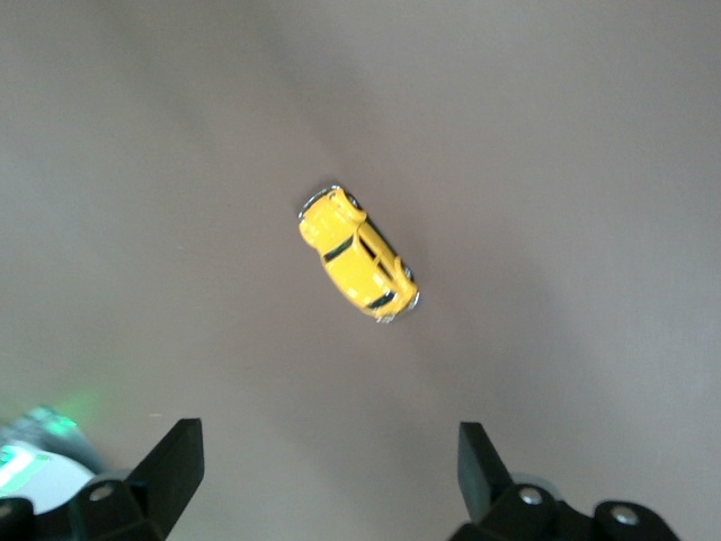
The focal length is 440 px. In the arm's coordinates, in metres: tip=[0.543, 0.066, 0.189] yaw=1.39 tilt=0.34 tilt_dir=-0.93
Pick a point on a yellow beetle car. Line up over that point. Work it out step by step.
Yellow beetle car: pixel (368, 273)
Where the gripper would land: (398, 275)
Error right in the picture ~ -0.019 m
Error up in the picture ~ 0.006 m
Picture right, in the arm's axes = (cos(yaw), sin(yaw)) = (cos(1.39), sin(1.39)) = (0.180, 0.984)
Picture up, in the arm's axes = (-sin(yaw), cos(yaw)) = (-0.984, 0.180)
Move = error right * picture right + error up * picture up = -0.019 * (0.180, 0.984) + 0.006 * (-0.984, 0.180) = (-0.009, -0.018) m
Target = tip + move = (0.543, 0.066) + (-0.009, -0.018) = (0.534, 0.048) m
Length of the move = sqrt((-0.009)**2 + (-0.018)**2) = 0.02012 m
Lined up to begin with (within 0.02 m)? 0.02012 >= 0.02, so no
